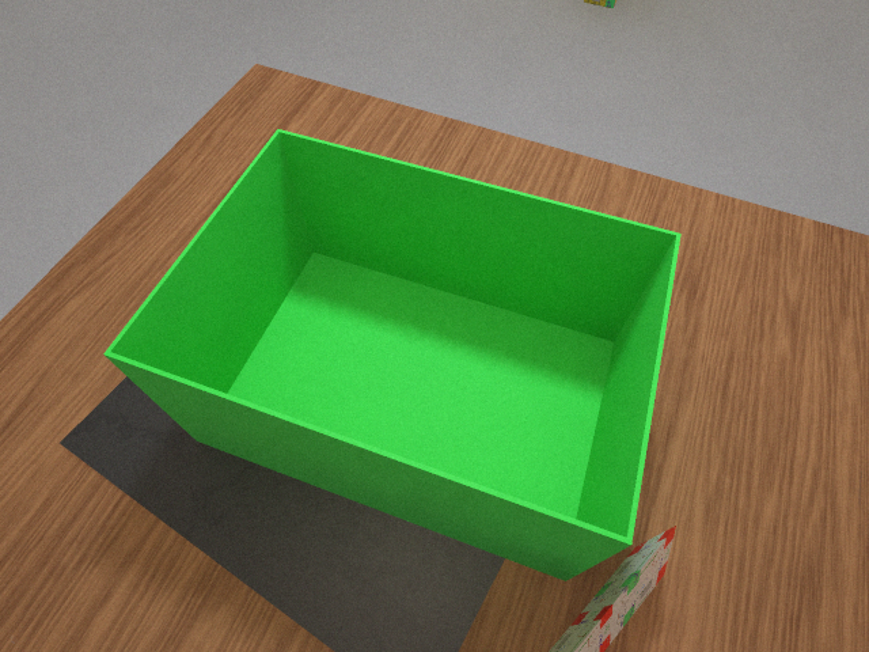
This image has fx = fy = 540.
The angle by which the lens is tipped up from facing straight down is 31 degrees.
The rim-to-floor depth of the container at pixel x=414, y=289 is 120 mm.
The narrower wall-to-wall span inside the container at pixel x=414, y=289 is 169 mm.
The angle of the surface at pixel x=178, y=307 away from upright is 0 degrees.
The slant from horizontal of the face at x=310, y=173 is 90 degrees.
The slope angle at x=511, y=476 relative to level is 0 degrees.
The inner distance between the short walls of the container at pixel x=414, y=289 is 248 mm.
